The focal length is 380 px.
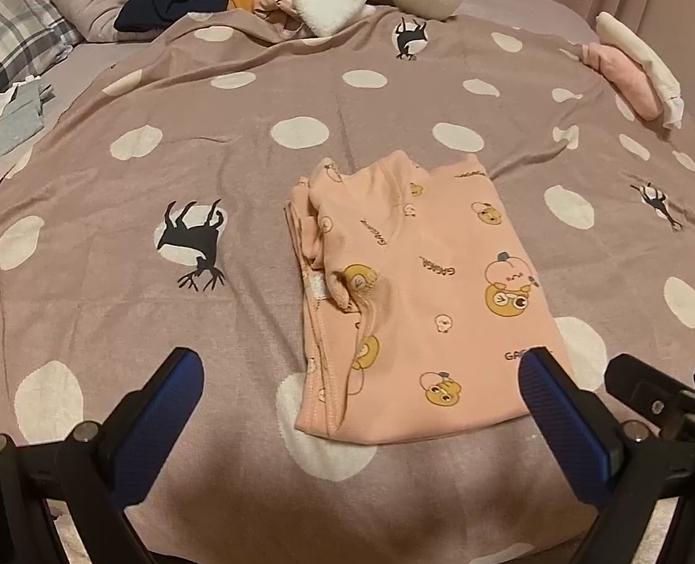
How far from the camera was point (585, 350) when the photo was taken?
25.0 cm

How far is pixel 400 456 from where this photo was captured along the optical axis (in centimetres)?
19.7

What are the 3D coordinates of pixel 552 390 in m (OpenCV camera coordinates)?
(0.054, 0.030, 0.087)

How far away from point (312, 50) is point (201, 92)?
0.211 m

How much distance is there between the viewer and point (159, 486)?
0.578 ft

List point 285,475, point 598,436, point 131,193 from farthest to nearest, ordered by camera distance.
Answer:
point 131,193
point 285,475
point 598,436

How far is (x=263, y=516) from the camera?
0.175 metres

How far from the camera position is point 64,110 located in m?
0.406

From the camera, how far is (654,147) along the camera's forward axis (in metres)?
0.508

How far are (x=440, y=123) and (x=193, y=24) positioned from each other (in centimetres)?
46.4

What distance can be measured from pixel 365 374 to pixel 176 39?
590mm

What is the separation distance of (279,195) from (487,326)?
203 millimetres

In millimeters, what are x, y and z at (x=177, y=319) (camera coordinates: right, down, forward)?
(-114, 27, 235)

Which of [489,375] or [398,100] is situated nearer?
[489,375]

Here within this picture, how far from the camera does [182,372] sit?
4.01 inches

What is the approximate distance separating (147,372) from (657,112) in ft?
3.047

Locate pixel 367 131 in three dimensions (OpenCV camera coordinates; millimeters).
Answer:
(22, -172, 406)

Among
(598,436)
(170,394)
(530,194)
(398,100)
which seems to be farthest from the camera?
(398,100)

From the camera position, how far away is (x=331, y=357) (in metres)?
0.218

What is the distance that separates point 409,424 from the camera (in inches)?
7.84

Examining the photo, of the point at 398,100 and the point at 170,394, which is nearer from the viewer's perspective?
the point at 170,394

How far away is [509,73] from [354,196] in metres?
0.496

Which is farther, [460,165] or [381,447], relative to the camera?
[460,165]
